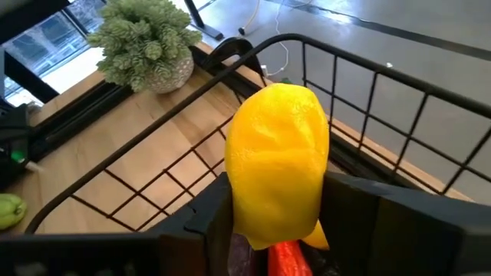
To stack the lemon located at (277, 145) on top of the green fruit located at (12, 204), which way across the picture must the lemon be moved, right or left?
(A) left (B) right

(A) left

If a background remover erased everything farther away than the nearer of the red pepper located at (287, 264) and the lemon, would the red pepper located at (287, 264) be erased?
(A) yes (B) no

(A) yes

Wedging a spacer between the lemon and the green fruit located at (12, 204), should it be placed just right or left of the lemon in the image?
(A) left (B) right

(A) left

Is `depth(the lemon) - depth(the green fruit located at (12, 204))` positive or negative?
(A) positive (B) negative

(B) negative

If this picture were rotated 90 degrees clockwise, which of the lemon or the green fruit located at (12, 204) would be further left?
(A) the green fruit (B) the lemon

(A) the green fruit

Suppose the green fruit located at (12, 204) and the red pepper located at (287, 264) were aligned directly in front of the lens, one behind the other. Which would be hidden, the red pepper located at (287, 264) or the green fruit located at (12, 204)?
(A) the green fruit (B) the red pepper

(A) the green fruit

